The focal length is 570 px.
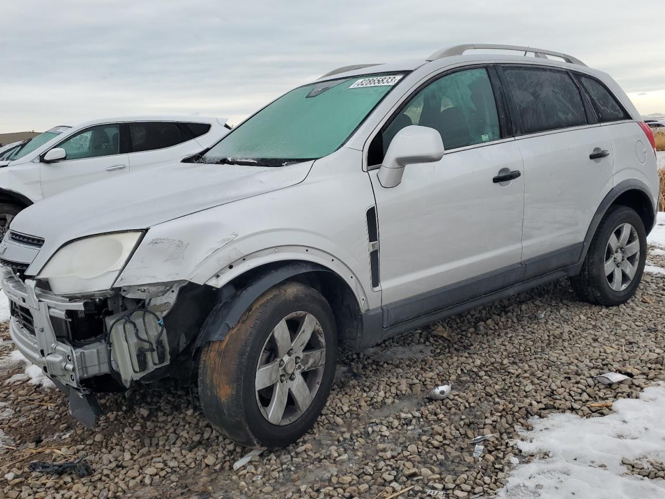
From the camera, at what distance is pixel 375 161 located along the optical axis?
10.2ft

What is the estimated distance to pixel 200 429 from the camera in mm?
3097

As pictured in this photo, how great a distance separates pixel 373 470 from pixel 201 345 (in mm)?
989

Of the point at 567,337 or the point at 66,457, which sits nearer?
the point at 66,457

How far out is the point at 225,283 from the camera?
8.32ft

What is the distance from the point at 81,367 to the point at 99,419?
95 cm

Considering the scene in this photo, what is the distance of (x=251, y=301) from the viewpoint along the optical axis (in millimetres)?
2567

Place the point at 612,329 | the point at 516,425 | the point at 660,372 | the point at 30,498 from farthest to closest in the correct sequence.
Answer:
the point at 612,329
the point at 660,372
the point at 516,425
the point at 30,498

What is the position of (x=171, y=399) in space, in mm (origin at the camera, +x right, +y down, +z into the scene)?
(-957, 890, 3410)

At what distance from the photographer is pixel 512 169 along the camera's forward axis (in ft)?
12.0

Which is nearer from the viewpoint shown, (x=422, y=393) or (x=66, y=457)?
(x=66, y=457)

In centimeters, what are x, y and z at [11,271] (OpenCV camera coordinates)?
(-162, 11, 289)

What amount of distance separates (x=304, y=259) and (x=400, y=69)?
1477mm

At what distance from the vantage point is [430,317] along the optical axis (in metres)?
3.41

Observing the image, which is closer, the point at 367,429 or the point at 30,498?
the point at 30,498

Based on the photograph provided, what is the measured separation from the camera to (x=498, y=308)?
4.86m

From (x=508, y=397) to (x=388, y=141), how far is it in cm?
163

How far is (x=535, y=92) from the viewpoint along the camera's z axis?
13.4ft

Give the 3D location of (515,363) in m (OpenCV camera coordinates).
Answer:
(1.21, 0.75, 3.81)

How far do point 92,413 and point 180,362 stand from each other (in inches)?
19.5

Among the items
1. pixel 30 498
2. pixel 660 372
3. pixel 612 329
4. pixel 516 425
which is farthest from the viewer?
pixel 612 329

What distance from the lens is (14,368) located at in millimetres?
4049

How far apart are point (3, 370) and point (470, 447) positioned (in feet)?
10.6
